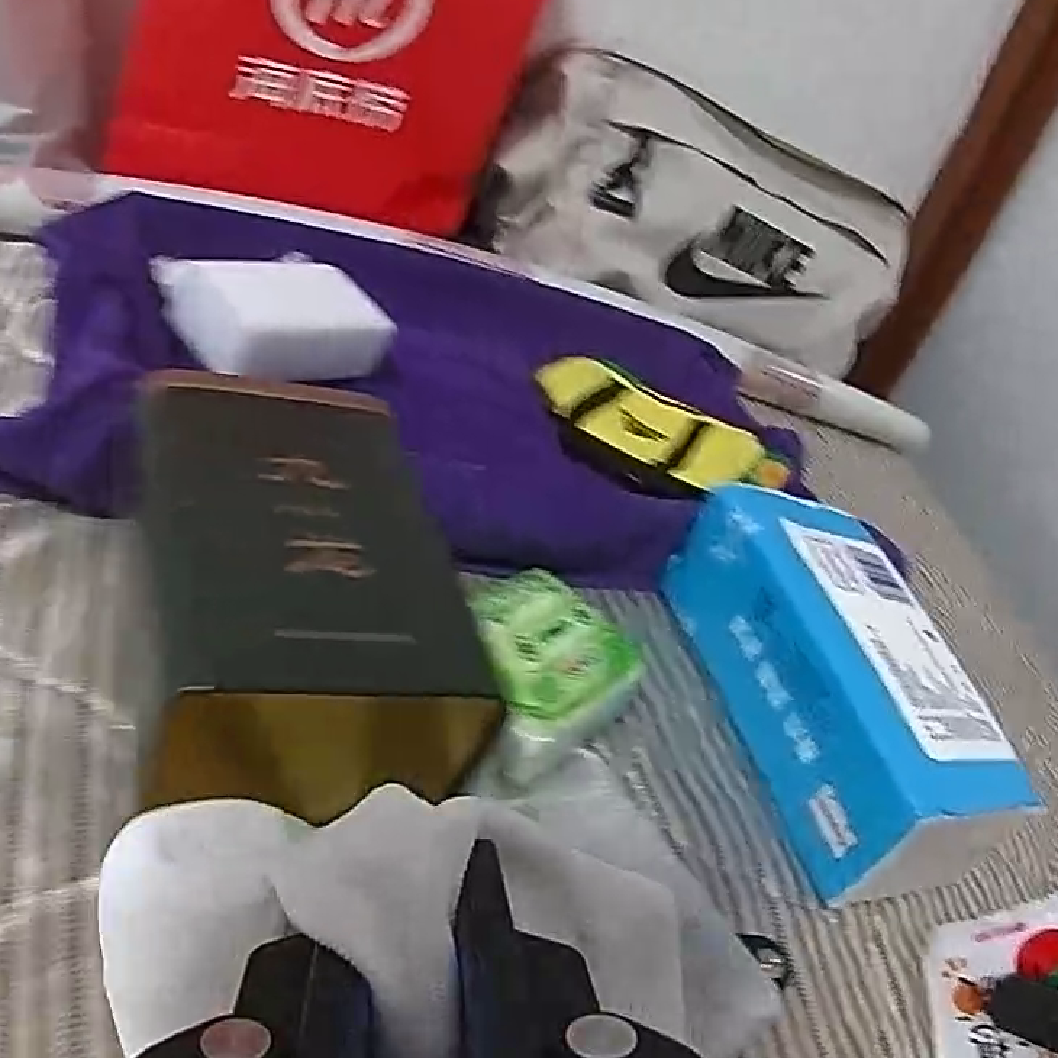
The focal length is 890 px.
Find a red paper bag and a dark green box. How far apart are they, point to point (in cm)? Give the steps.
Red paper bag: pixel (335, 10), depth ≈ 40.6 cm
Dark green box: pixel (290, 563), depth ≈ 20.1 cm
Offset in the image plane ≈ 33.4 cm
Depth offset = 40.6 − 20.1 = 20.5 cm
Total distance = √(offset in the image plane² + depth offset²) = √(33.4² + 20.5²) = 39.2 cm
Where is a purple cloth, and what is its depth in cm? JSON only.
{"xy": [467, 357], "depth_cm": 44.9}
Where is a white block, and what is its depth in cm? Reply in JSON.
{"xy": [268, 312], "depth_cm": 32.7}
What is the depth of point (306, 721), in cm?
18.4
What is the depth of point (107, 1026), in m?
0.174
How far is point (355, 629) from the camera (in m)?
0.193
